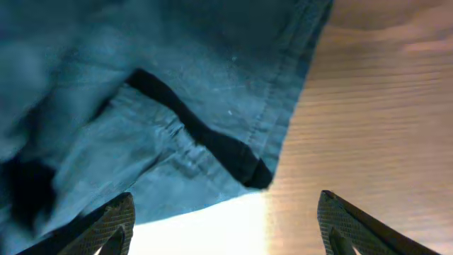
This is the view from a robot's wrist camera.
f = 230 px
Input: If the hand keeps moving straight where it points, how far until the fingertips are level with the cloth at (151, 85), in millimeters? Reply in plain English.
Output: In the pointing direction, the distance still to close between the jaws and the cloth at (151, 85) is 65 millimeters.
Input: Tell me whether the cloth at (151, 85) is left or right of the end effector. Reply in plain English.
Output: Relative to the end effector, the cloth at (151, 85) falls on the left.
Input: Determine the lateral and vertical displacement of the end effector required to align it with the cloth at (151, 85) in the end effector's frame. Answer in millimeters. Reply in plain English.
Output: The sideways and vertical offset from the gripper's axis to the cloth at (151, 85) is 45 millimeters to the left and 36 millimeters up.
